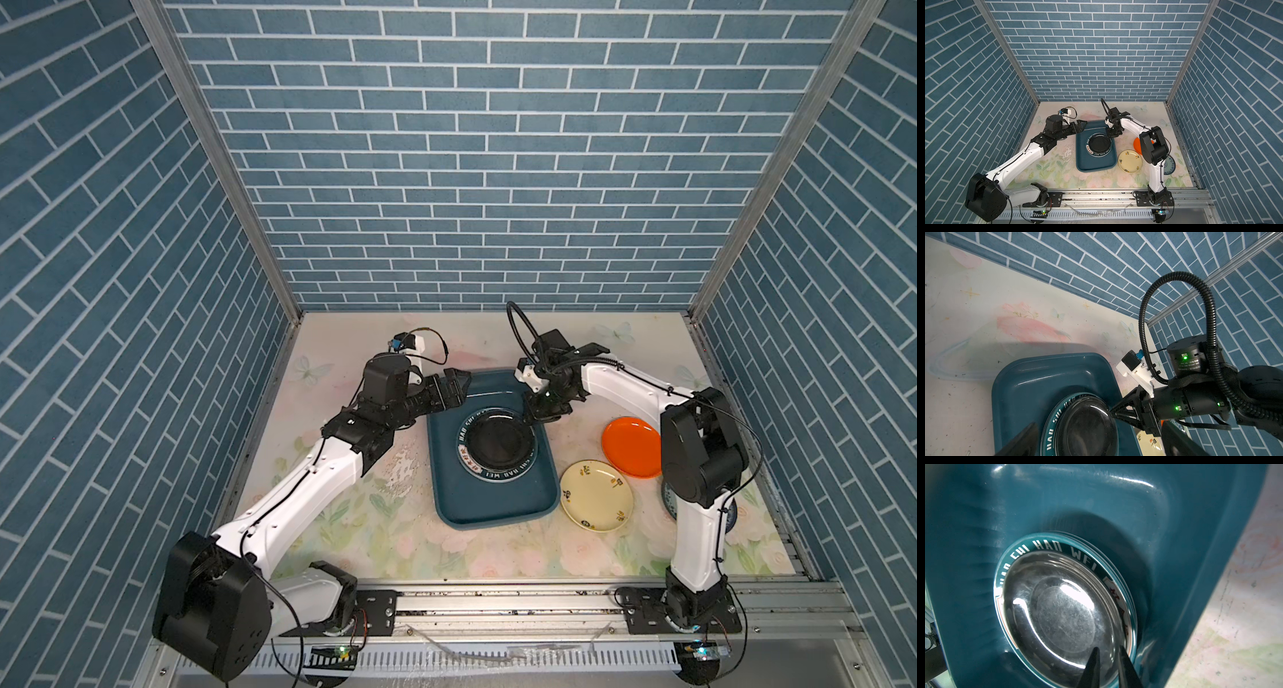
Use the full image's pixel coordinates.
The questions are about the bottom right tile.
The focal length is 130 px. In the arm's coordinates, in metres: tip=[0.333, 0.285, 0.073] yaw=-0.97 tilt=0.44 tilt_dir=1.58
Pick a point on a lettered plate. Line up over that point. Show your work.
Lettered plate: at (1050, 546)
Spot straight below the gripper: (1114, 634)
Gap right in the picture ~ -0.055 m
Gap up in the picture ~ 0.073 m
Picture right, in the arm's axes = (cos(yaw), sin(yaw)) = (cos(-0.97), sin(-0.97)) = (0.565, -0.825)
Picture up, in the arm's axes = (-sin(yaw), cos(yaw)) = (0.825, 0.565)
Move = gap right * picture right + gap up * picture up = -0.055 * (0.565, -0.825) + 0.073 * (0.825, 0.565) = (0.029, 0.087) m
New position = tip + move = (0.333, 0.285) + (0.029, 0.087) = (0.362, 0.372) m
Distance to move = sqrt(0.029**2 + 0.087**2) = 0.092 m
Already lined up (within 0.02 m)? 0.092 >= 0.02, so no
